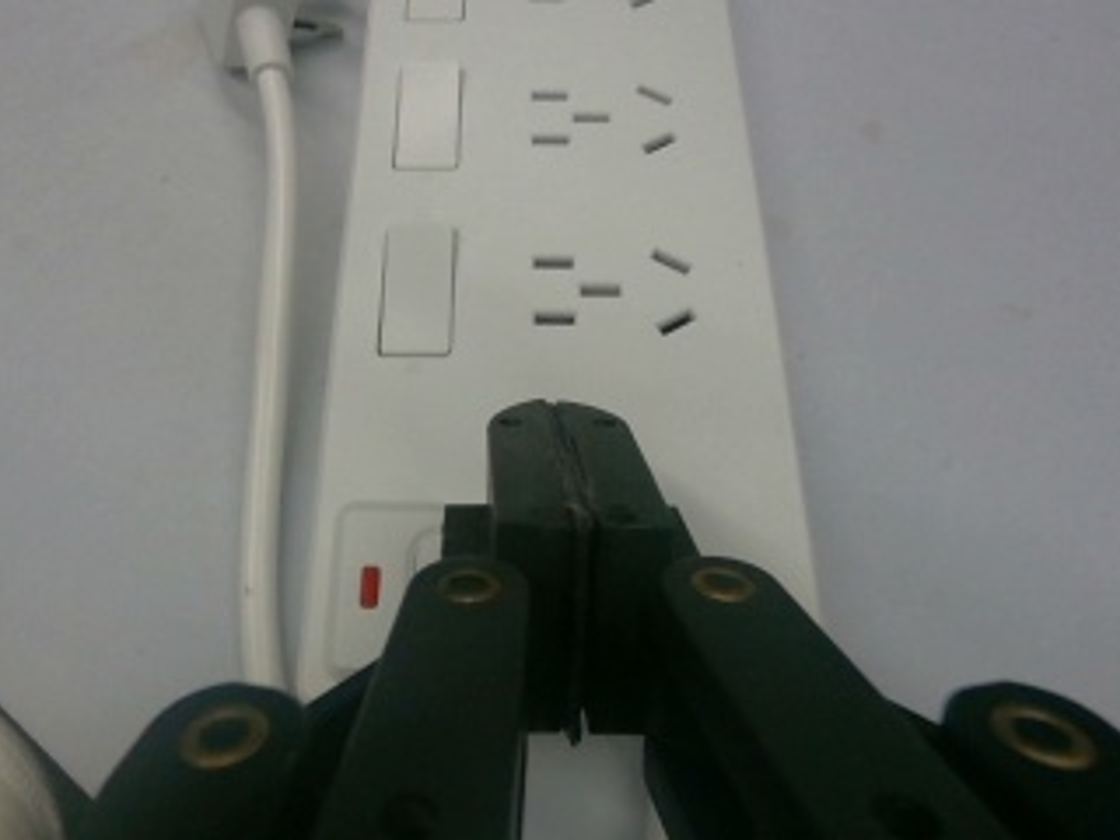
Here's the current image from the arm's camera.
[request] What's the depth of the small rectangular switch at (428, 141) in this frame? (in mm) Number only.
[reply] 163
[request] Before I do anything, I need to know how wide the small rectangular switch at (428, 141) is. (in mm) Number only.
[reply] 14
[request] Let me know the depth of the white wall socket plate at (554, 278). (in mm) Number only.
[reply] 150
